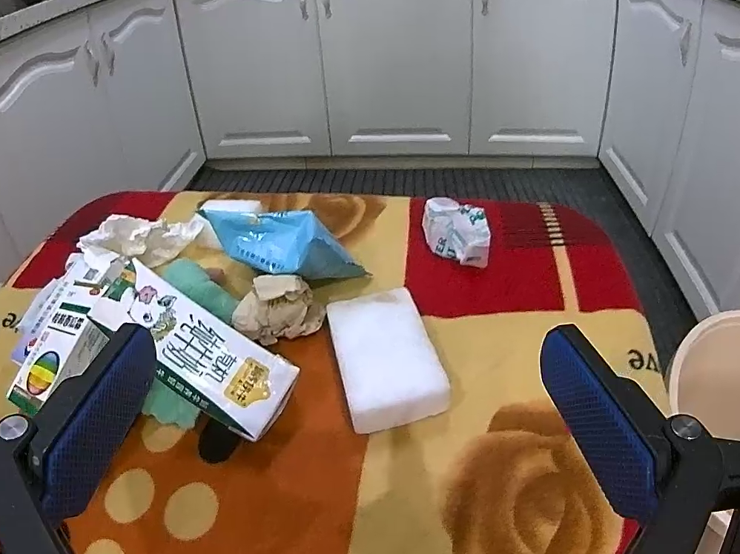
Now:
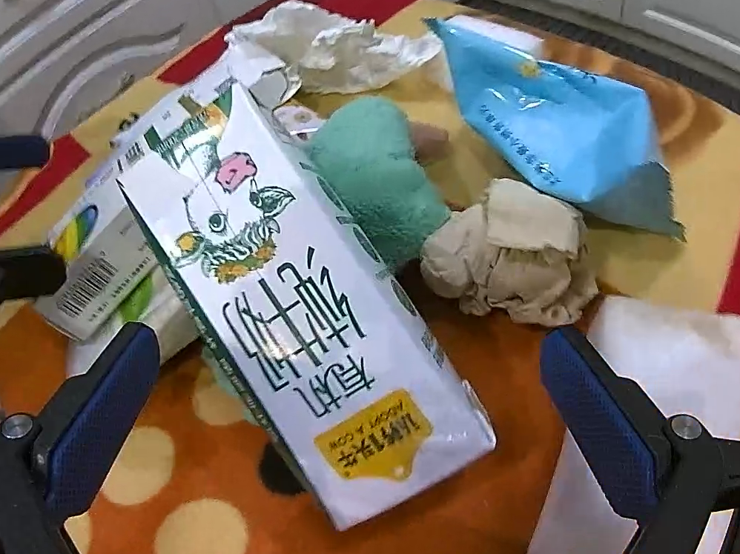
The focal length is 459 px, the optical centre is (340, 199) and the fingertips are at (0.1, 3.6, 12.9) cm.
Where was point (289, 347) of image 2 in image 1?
[196, 357]
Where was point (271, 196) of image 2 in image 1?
[167, 299]
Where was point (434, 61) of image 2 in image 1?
[202, 233]
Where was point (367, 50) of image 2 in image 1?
[162, 236]
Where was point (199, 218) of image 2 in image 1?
[137, 318]
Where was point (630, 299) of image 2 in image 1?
[340, 301]
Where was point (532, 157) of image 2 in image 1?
[268, 261]
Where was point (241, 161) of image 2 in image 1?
[148, 289]
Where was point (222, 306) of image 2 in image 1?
[161, 351]
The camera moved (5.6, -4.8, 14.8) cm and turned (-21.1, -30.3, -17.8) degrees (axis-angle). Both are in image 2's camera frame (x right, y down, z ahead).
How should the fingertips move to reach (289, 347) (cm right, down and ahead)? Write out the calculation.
In image 1: (196, 357)
Lens distortion: large, but it mostly cancels out here
Without the rotation = (196, 357) rotated by (21.1, 30.3, 17.8) degrees = (432, 169)
Disparity in y = 169 - 347 = -178 px
Pixels from centre = 169 - 199 = -30 px
Depth = (focal length * move down - pixels from centre * move ahead) / disparity = (459 * (-4.8) - (-30) * 14.8) / (-178) = (-2203.2 - (-444)) / (-178) = -1759.2 / (-178) = 9.9 cm
Right of the camera ≈ -1.2 cm
Down from the camera ≈ 3.3 cm
Offset = (right, down, depth) - fingertips = (-1.2, 3.3, 9.9) - (0.1, 3.6, 12.9) = (-1.3, -0.3, -3.0) cm
Between the fingers? maybe
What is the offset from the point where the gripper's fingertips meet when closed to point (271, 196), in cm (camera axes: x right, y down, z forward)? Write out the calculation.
In image 1: (167, 299)
Lens distortion: too large to triangulate
Depth by eye ≈ 11.2 cm
Right of the camera = (x - centre x) * depth / focal length = (271 - 340) * 11.2 / 459 = -1.7 cm
Down from the camera = (y - centre y) * depth / focal length = (196 - 199) * 11.2 / 459 = -0.1 cm
Offset = (right, down, depth) - fingertips = (-1.7, -0.1, 11.2) - (0.1, 3.6, 12.9) = (-1.8, -3.7, -1.7) cm
Between the fingers? no
